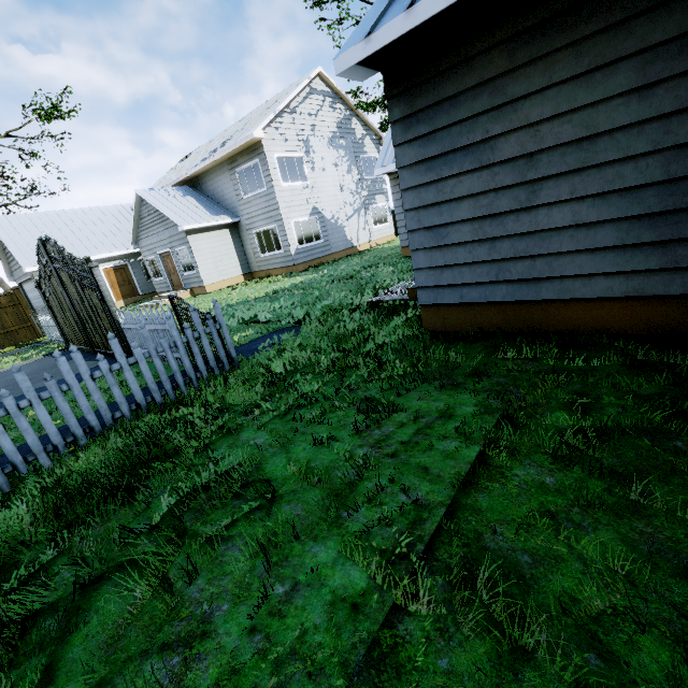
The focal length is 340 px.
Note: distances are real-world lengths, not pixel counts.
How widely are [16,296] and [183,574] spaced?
19317 mm

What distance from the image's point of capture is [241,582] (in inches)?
75.0

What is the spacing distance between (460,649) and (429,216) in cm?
404

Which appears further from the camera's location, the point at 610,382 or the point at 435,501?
the point at 610,382

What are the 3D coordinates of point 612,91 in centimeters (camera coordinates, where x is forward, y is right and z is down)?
(288, 224, -211)

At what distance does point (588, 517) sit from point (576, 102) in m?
3.37

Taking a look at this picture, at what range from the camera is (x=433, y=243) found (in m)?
4.32

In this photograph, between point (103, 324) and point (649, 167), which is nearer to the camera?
point (649, 167)

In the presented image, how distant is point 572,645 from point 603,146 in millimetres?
3668

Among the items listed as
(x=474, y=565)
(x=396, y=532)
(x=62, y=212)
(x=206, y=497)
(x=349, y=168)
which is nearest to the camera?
(x=474, y=565)

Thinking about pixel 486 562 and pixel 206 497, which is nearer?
pixel 486 562

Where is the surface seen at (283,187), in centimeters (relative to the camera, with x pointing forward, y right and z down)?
(1672, -295, -760)

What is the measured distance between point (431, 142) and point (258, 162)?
48.6 ft

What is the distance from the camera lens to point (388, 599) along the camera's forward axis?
1.63m

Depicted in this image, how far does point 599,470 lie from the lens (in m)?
2.02

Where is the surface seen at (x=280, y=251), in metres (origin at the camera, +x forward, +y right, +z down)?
(17.73, -3.30, -4.79)

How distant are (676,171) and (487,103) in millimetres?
1740

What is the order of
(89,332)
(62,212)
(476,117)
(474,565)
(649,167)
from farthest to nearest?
(62,212) → (89,332) → (476,117) → (649,167) → (474,565)

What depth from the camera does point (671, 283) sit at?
10.2ft

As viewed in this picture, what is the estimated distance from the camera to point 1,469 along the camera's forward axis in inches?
142

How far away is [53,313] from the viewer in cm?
1226

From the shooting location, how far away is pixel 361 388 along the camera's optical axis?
3.82m

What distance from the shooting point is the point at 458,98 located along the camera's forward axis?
358cm
